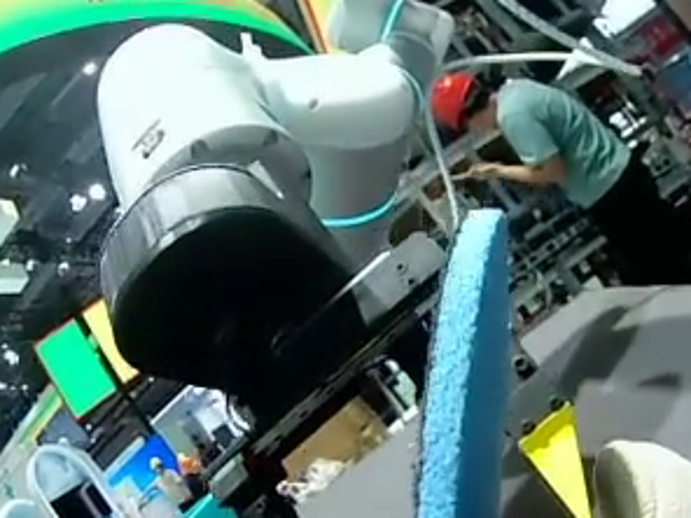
Query: I'd like to know which is nearer the camera: the spot at pixel column 306, row 381 or the spot at pixel column 535, row 271.
a. the spot at pixel column 306, row 381 b. the spot at pixel column 535, row 271
Result: a
Query: At what distance from the camera does the spot at pixel column 239, row 388 appear?
a. 29 cm b. 18 cm
Result: b
Query: For this image, determine the depth of the spot at pixel column 75, row 120.
a. 213 cm b. 463 cm c. 98 cm d. 45 cm
Result: b
